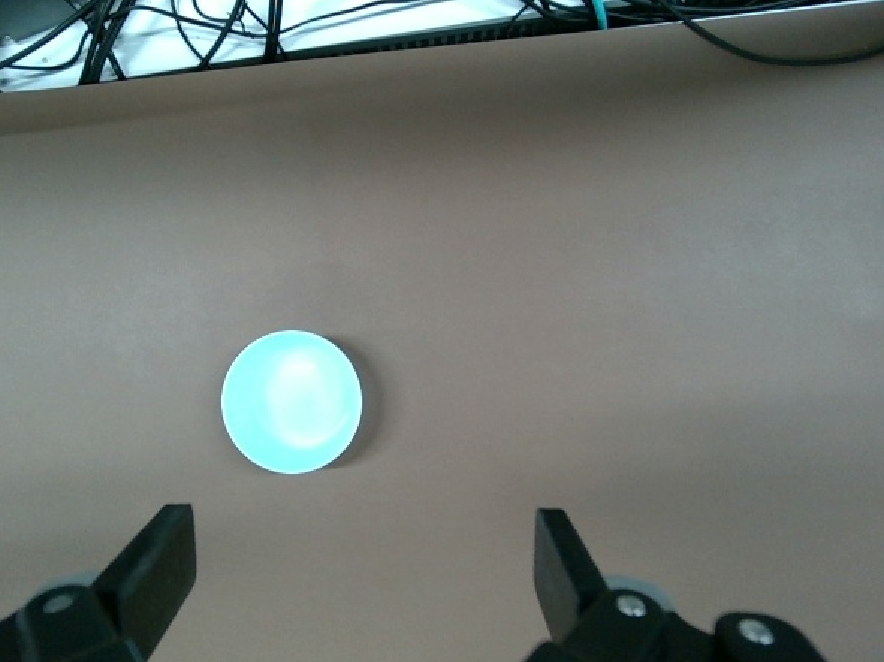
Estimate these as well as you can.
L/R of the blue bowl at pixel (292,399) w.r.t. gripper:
Left
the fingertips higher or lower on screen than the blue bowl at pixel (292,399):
Lower
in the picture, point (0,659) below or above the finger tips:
Below
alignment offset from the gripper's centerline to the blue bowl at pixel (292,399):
Left: 9.0 centimeters, down: 6.2 centimeters
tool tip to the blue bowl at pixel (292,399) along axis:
35.1 centimeters
